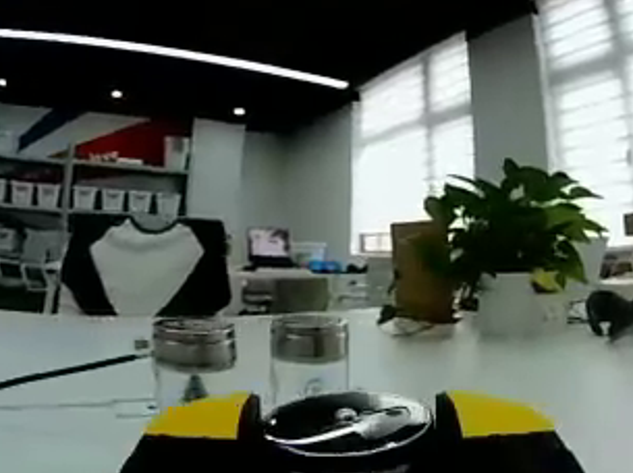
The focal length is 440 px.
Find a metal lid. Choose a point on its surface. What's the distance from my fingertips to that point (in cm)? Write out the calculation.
Where the fingertips would meet: at (343, 370), depth ≈ 12.4 cm
Metal lid: at (299, 337), depth ≈ 27.3 cm
Ahead = object depth - fingertip depth = 27.3 - 12.4 = 14.9 cm
Right of the fingertips ≈ -3.1 cm
Down from the fingertips ≈ 3.7 cm
Total distance = sqrt(ahead^2 + right^2 + down^2) = sqrt(14.9^2 + (-3.1)^2 + 3.7^2) = 15.7 cm
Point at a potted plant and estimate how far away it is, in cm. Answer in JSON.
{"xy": [515, 229], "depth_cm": 83.5}
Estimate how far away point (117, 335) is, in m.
0.696
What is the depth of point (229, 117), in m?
5.357
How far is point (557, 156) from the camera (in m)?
2.493
